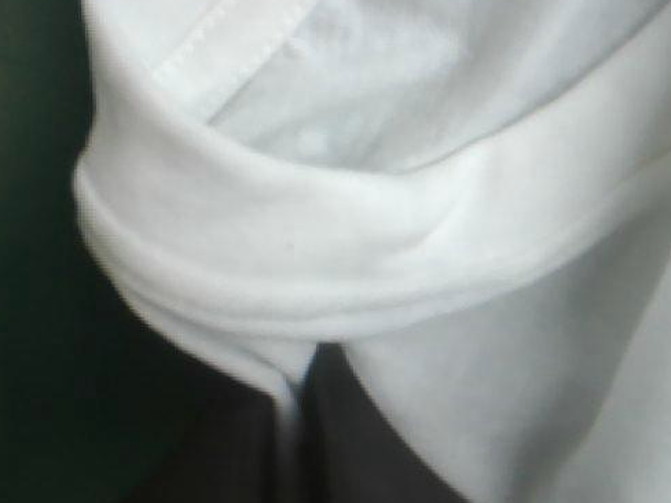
Q1. The surface at (406,355) — depth? Use centimeters. No need to be exact.
A1. I'd estimate 12 centimetres.

Q2. Checking: how far is the T-shirt at (404,190) from my camera right now? Use centimeters. No need to be exact.
A2. About 10 centimetres from the camera.

Q3. Give an estimate of the distance between the T-shirt at (404,190) and the surface at (272,384). Use centimeters. No need to be exact.
A3. Approximately 4 centimetres.

Q4. Find the distance between the surface at (413,68) and the camera. Use centimeters. No need to be exact.
A4. 10 centimetres.

Q5. How far into the scene is the surface at (480,396), counting from the camera? Use centimeters. No need to be exact.
A5. It's roughly 12 centimetres from the lens.

Q6. What is the direct line distance between the surface at (406,355) and the surface at (413,68)? Use centimeters. No need to be exact.
A6. ~5 centimetres

Q7. How far back from the lens is the surface at (272,384)? Use centimeters. No need to be exact.
A7. It's about 10 centimetres away.

